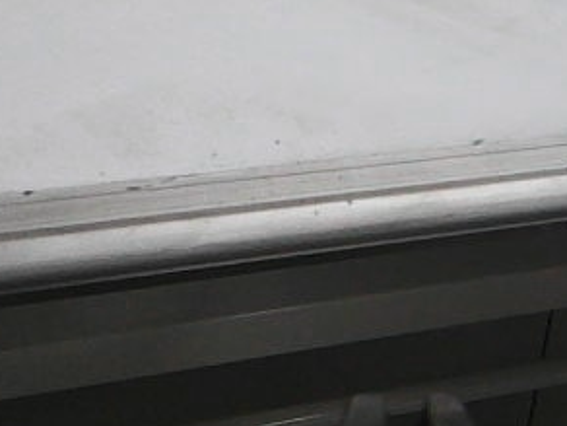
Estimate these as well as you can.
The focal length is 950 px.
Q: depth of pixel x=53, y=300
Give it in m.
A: 0.213 meters.
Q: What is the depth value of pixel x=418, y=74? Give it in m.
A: 0.232 meters.
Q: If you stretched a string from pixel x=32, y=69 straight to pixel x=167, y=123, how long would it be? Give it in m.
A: 0.031 meters.
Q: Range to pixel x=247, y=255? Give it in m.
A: 0.220 meters.
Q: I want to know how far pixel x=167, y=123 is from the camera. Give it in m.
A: 0.223 meters.
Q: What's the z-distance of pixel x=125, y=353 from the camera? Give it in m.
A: 0.228 meters.
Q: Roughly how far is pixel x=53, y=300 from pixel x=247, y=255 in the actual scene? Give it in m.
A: 0.042 meters.
